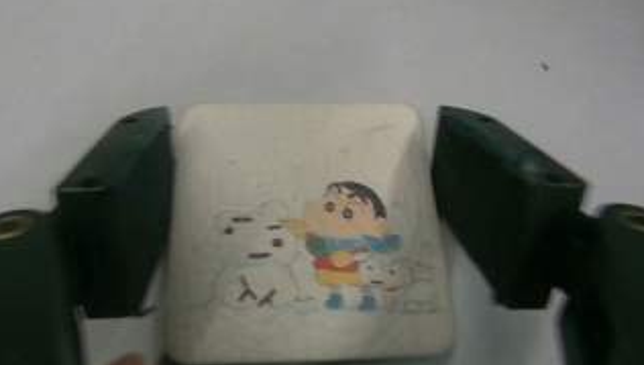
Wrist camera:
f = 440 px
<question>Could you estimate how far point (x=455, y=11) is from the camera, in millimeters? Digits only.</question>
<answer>129</answer>
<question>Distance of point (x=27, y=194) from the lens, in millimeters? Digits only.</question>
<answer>95</answer>
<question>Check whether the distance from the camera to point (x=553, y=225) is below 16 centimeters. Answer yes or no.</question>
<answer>yes</answer>
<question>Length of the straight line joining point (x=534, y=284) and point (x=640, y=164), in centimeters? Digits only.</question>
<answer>6.3</answer>
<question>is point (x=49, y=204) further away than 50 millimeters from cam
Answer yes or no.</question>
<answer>yes</answer>
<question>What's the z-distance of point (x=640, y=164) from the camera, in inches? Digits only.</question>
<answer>4.6</answer>
